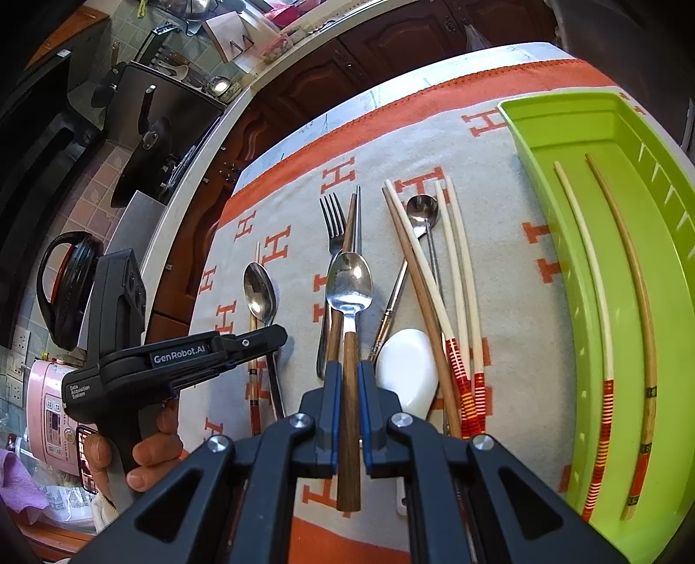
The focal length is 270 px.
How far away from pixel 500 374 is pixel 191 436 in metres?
0.364

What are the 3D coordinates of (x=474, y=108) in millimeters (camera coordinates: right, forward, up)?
(129, 194, 194)

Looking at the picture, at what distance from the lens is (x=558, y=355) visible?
0.107 metres

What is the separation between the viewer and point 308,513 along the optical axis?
0.153m

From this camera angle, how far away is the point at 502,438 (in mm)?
110

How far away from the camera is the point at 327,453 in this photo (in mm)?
70

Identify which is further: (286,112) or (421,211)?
(286,112)

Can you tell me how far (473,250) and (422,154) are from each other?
0.381 ft

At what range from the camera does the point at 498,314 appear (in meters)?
0.136

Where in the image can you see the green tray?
(608, 143)

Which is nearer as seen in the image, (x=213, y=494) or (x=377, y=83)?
(x=213, y=494)

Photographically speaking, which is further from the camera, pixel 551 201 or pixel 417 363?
pixel 417 363

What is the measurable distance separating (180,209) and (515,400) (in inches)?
23.31

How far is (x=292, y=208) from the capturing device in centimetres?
30.1

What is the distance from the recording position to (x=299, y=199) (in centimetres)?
29.8

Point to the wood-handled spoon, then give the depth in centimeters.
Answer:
[349,330], 13.7 centimeters

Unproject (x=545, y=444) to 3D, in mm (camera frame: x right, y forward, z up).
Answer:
(103, 94, -76)

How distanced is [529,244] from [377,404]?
0.439 feet

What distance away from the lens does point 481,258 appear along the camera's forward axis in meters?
0.153
